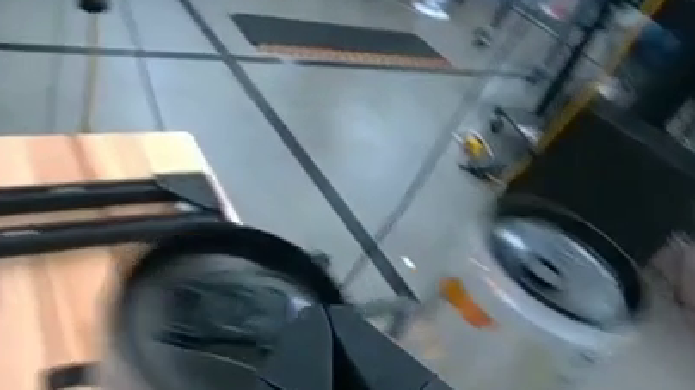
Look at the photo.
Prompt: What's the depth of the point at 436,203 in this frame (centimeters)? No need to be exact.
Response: 239 centimeters

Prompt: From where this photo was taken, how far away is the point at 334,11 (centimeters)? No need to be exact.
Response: 391 centimeters

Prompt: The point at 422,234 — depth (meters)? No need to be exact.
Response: 2.17 meters

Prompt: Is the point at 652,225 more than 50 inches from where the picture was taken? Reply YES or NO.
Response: YES

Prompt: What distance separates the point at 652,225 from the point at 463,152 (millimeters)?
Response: 962 millimeters

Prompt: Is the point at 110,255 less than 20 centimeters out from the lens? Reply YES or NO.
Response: NO

